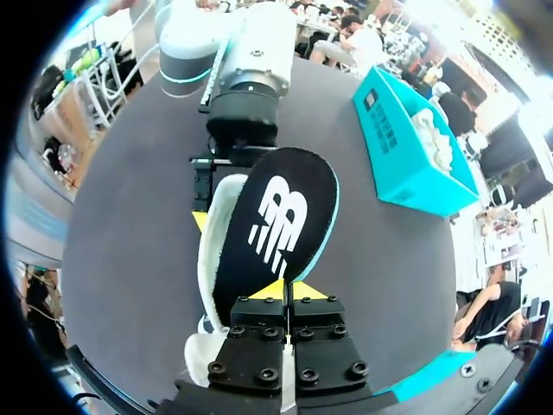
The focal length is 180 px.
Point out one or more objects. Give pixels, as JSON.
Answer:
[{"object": "insole", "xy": [276, 217]}]

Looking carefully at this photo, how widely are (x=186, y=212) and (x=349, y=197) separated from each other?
27.6 cm

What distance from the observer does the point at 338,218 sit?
0.30 m

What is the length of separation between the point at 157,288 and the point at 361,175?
411mm

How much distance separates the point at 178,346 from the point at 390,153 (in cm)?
48.8

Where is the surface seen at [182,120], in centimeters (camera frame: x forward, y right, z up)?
(29.1, -21.8, 18.9)

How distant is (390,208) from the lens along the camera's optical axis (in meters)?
0.34

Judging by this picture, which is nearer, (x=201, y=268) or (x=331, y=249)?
(x=201, y=268)

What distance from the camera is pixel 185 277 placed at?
0.21 metres

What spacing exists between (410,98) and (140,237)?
0.77m

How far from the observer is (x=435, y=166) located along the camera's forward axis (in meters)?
0.21

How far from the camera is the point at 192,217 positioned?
0.784 ft

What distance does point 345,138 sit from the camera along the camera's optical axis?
0.38 meters

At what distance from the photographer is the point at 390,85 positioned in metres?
0.39

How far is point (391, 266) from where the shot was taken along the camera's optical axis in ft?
0.96

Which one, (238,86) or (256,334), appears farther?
(238,86)

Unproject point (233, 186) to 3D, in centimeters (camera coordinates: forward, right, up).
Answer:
(14.9, -4.7, 2.3)

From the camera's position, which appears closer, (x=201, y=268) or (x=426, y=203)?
(x=201, y=268)
